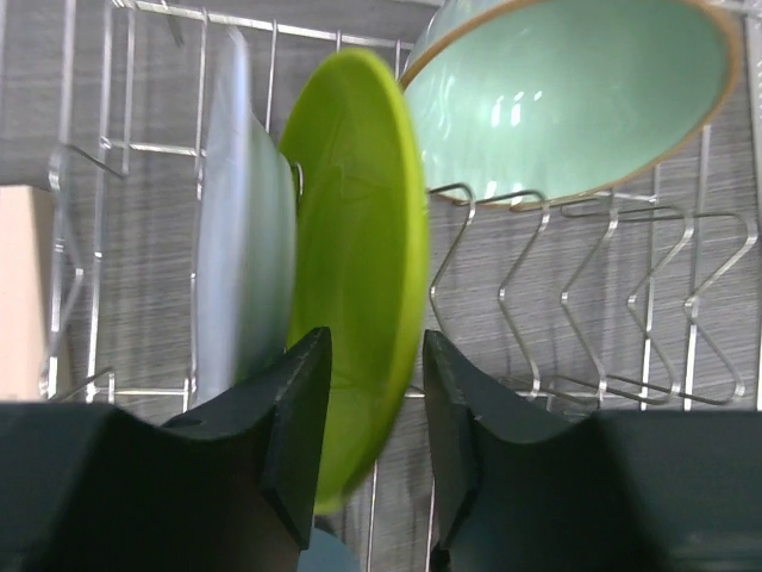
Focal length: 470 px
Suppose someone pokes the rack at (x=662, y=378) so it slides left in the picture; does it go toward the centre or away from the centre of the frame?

toward the centre

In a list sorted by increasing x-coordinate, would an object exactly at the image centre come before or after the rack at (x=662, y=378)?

before

